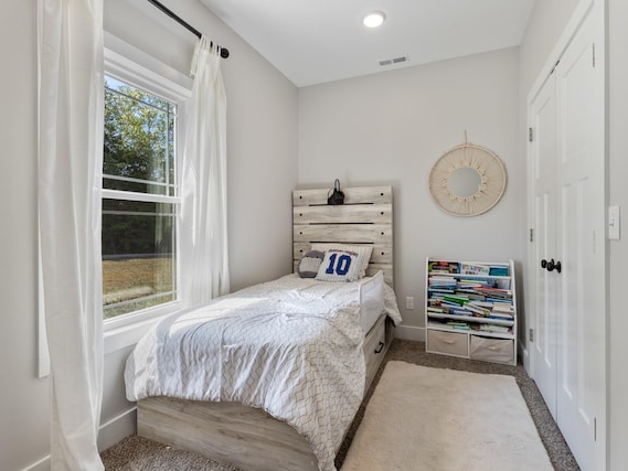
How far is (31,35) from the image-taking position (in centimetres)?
131

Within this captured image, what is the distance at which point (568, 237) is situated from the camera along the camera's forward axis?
1.58 metres

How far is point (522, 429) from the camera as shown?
5.50 ft

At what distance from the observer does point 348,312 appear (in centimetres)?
183

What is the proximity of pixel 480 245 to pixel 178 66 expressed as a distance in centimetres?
285

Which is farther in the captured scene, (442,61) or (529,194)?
(442,61)

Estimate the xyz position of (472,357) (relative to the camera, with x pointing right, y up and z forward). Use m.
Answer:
(1.35, -1.04, 2.63)

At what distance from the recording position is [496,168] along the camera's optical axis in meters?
2.80

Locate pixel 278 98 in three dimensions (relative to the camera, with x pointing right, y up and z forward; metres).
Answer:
(-0.36, 1.41, 3.21)

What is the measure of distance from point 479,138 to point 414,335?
6.54 ft

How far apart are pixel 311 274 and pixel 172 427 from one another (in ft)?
5.38

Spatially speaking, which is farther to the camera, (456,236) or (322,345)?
(456,236)

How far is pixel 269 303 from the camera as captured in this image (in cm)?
190

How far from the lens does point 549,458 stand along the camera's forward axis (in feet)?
4.81

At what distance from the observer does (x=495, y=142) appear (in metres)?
2.82

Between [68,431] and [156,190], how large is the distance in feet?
4.26

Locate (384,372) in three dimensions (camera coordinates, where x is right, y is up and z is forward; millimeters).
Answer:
(549, -1061, 2403)

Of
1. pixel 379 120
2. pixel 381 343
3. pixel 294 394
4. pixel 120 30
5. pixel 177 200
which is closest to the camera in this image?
pixel 294 394

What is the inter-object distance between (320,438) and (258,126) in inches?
99.5

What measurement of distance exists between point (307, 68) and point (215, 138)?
152 cm

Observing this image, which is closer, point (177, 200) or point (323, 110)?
point (177, 200)

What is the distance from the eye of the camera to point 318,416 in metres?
1.24

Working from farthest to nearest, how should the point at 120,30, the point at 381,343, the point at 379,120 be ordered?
the point at 379,120 > the point at 381,343 > the point at 120,30
